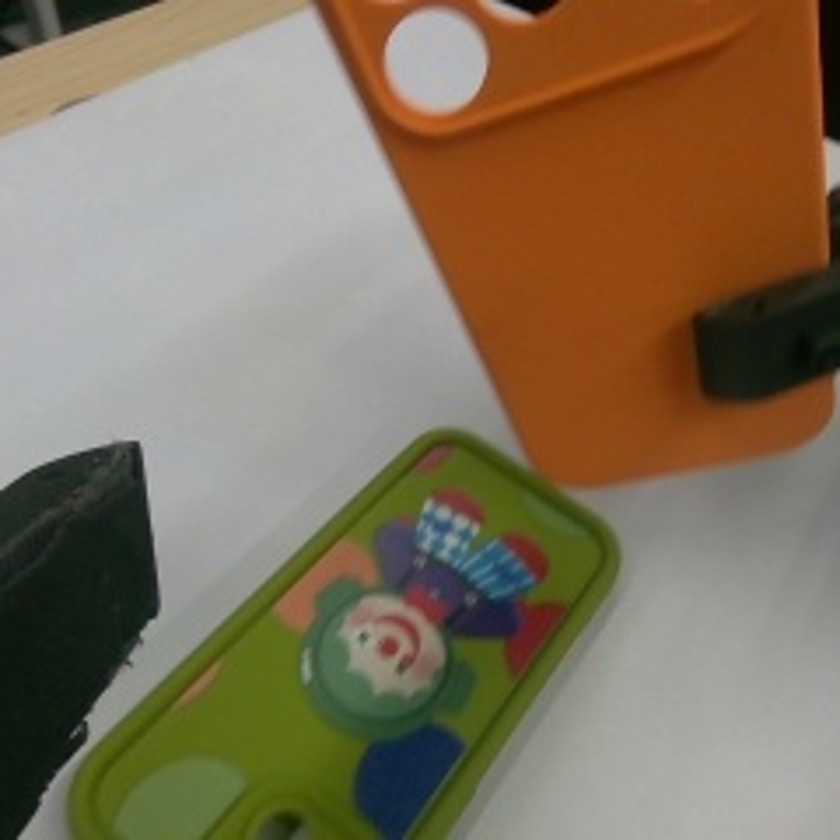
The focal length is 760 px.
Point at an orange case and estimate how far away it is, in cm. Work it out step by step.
Pixel: (617, 183)
Edges: (429, 242), (824, 230)
Size in the image = sqrt((824 - 429)**2 + (242 - 230)**2) = 395 px
Physical size ~ 7.4 cm
Depth = focal length * physical size / size in the image = 760 * 7.4 / 395 = 14.2 cm
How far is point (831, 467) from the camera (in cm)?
27.8
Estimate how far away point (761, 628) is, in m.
0.232
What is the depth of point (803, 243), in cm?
14.3
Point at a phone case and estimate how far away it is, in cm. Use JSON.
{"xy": [323, 729], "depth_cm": 18.5}
